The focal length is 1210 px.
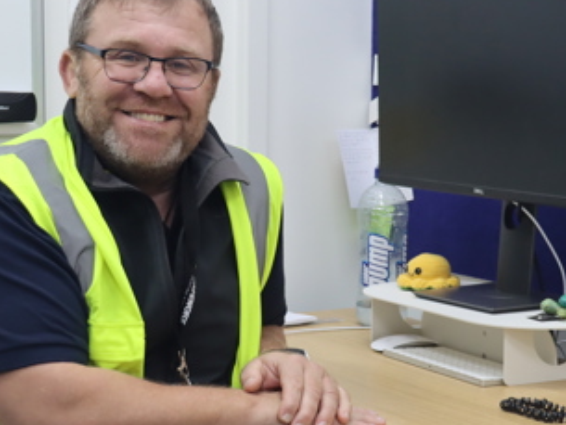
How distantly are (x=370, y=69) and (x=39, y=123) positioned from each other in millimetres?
791

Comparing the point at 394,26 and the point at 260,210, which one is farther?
the point at 394,26

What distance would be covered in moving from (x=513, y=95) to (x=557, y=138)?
12 cm

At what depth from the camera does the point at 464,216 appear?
2598 mm

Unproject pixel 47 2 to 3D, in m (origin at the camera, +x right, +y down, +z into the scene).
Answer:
(-0.49, -0.44, 2.57)

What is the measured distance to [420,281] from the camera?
2.26 metres

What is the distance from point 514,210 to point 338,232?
27.7 inches

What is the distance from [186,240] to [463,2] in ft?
2.39

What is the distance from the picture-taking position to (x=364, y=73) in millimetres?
2866

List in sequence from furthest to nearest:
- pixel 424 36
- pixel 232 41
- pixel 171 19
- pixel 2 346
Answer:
1. pixel 232 41
2. pixel 424 36
3. pixel 171 19
4. pixel 2 346

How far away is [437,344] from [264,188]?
0.51m

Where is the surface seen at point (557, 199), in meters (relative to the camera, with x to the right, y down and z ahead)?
(0.47, -0.02, 2.05)

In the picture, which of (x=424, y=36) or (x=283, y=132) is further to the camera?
(x=283, y=132)

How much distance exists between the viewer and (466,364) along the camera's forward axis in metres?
2.09

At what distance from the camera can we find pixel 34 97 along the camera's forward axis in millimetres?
2510

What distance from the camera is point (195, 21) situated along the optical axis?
1857mm

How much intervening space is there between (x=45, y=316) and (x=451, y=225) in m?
1.26

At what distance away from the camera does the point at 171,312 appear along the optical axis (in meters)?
1.77

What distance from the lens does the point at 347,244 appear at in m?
2.87

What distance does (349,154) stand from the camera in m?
2.81

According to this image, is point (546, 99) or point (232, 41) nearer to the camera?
point (546, 99)

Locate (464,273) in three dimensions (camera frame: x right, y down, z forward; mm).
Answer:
(397, 133, 2620)

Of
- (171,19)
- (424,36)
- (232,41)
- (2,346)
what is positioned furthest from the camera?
(232,41)
